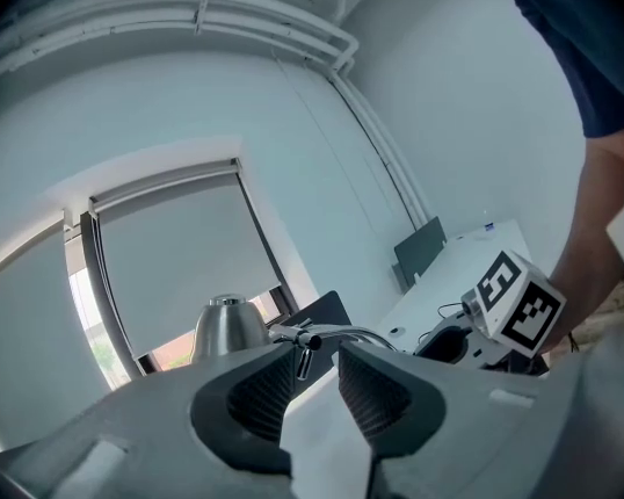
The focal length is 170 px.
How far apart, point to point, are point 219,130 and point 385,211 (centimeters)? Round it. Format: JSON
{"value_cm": 106}
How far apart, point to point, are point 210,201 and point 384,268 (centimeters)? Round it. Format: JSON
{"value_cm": 97}
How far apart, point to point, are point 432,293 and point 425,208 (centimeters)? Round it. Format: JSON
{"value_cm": 88}
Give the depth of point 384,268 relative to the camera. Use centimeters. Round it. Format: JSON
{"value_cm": 95}
